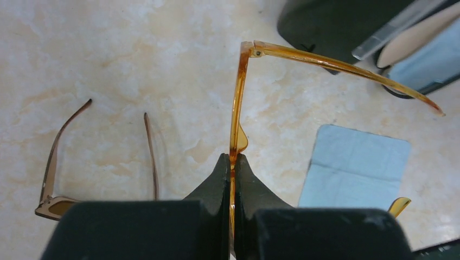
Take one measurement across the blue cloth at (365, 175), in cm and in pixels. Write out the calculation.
Real size ≈ 13.9 cm
Endpoints: (310, 164), (400, 183)
Size in pixels = √((400 - 310)² + (183 - 164)²) = 92 px
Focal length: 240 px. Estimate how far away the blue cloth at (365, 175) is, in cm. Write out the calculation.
Depth = focal length × real size / size in pixels = 240 × 13.9 / 92 = 36.3 cm
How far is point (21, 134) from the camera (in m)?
0.31
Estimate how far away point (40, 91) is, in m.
0.30
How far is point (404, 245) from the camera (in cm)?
3.0
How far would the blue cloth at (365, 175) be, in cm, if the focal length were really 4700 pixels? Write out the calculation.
Depth = focal length × real size / size in pixels = 4700 × 13.9 / 92 = 710.1 cm
